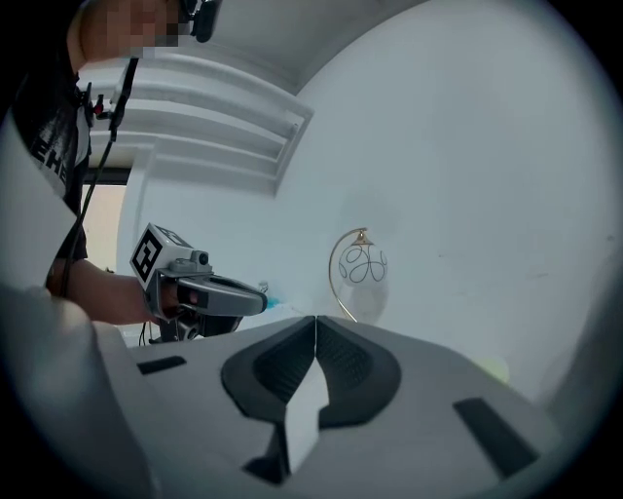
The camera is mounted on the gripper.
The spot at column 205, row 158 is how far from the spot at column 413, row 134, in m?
About 1.105 metres, straight-line.

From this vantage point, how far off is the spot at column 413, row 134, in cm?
Close to 36.0 centimetres.

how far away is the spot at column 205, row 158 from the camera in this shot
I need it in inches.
The camera is 28.9 inches from the spot at column 205, row 158.

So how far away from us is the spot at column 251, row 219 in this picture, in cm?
97.5 centimetres from the camera.

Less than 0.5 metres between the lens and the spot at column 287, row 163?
No

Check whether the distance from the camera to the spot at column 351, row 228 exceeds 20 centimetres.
Yes

